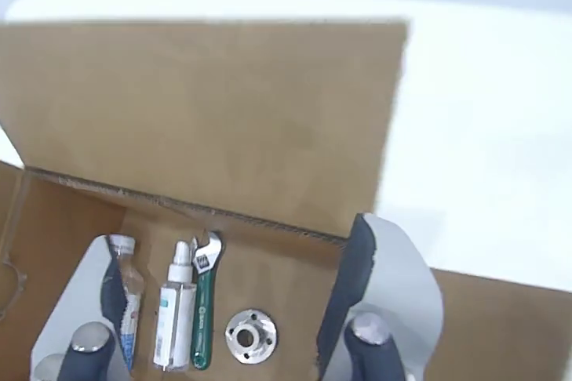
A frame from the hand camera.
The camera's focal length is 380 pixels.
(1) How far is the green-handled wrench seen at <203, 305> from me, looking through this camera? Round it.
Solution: Approx. 43 centimetres.
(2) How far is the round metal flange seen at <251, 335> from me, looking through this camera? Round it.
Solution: Approx. 41 centimetres.
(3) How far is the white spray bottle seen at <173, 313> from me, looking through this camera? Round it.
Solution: Approx. 41 centimetres.
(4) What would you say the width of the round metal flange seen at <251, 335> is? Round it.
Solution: Approx. 6 centimetres.
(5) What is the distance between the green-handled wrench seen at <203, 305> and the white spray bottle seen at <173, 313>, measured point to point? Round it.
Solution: Approx. 4 centimetres.
